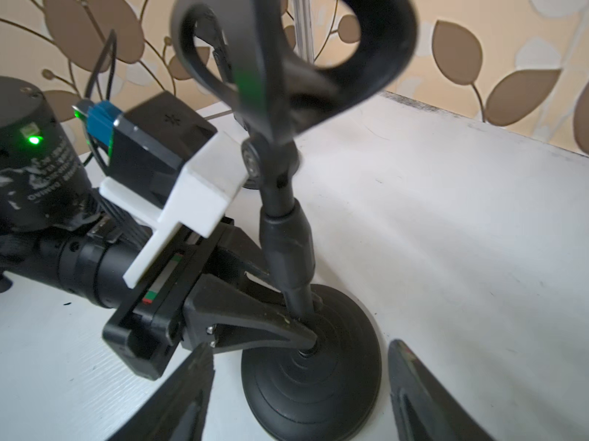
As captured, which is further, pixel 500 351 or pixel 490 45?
pixel 490 45

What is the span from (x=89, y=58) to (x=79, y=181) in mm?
546

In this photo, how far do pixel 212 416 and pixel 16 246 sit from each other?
0.17 metres

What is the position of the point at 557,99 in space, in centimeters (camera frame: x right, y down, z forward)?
(37.0, -16.0, 34.1)

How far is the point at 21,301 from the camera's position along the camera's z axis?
29.3 cm

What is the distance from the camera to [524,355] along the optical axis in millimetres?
191

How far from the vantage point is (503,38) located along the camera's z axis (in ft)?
1.17

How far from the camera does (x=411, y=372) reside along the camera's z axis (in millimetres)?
76

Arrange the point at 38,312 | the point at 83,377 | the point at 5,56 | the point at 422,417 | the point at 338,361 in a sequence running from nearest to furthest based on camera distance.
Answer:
the point at 422,417 < the point at 338,361 < the point at 83,377 < the point at 38,312 < the point at 5,56

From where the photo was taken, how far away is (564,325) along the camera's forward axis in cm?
20.1

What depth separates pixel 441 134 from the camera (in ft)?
1.32

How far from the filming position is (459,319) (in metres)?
0.21

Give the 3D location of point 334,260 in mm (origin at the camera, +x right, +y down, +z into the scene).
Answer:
(44, 40, 271)

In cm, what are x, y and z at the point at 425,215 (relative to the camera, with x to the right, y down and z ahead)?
(15.8, -0.5, 29.6)

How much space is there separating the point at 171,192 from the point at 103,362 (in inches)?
8.97

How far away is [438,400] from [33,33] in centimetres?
74.0

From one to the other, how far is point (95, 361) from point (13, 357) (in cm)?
9.4

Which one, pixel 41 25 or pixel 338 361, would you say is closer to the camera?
pixel 338 361

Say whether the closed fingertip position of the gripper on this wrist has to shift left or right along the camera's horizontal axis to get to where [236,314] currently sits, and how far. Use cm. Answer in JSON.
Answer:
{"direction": "left", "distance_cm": 3.4}

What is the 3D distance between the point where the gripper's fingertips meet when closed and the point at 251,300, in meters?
0.06

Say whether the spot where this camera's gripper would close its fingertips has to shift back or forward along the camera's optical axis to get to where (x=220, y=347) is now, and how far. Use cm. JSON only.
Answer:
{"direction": "forward", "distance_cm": 5.9}

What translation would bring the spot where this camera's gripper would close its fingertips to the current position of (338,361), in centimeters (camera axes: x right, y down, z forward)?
(3.3, 5.3, 9.8)

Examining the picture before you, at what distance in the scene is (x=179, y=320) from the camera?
0.13 metres

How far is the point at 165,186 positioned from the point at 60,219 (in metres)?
0.10

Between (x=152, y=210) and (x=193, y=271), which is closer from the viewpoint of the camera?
(x=152, y=210)

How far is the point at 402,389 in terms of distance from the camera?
3.24 inches

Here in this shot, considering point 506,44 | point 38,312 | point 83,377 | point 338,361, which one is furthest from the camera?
point 506,44
